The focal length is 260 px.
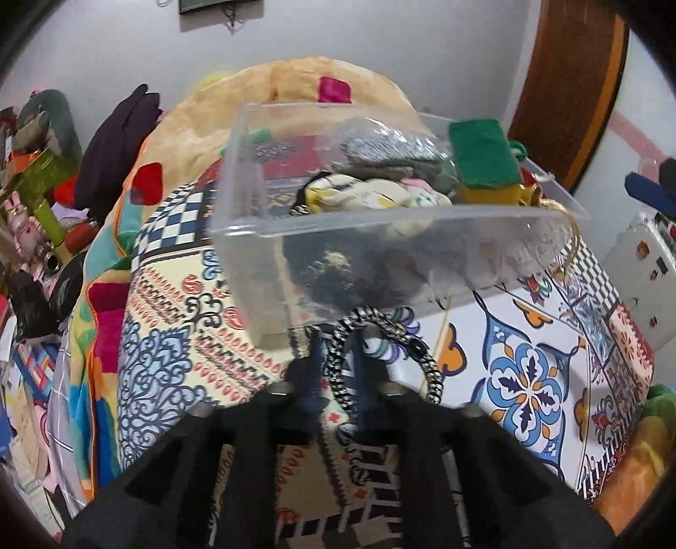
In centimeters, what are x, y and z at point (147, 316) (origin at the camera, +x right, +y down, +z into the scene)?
(-11.8, 2.7, 12.7)

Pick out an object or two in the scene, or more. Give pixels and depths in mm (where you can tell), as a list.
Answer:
- clear plastic bin (422, 220)
- floral cloth (363, 194): 111 mm
- green-and-yellow sponge (485, 160): 114 mm
- black-and-white braided hair tie (389, 338)
- white cabinet (646, 270)

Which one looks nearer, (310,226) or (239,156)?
(310,226)

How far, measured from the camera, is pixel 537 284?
0.179 meters

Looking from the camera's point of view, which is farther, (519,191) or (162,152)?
(162,152)

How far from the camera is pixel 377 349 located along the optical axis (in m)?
0.133

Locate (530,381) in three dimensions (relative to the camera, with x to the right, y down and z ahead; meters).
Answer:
(0.124, 0.070, 0.123)

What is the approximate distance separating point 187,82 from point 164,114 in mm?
687

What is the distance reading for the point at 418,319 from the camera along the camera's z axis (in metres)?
0.148

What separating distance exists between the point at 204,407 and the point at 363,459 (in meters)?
0.074

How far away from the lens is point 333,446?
99 millimetres

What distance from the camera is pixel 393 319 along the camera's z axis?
146 millimetres

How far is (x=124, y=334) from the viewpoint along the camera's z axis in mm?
120

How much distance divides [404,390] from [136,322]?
15.4 cm

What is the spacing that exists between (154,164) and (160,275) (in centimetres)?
41.0

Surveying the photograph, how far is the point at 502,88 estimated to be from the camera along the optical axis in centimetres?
135.7

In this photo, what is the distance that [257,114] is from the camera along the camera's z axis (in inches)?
6.73
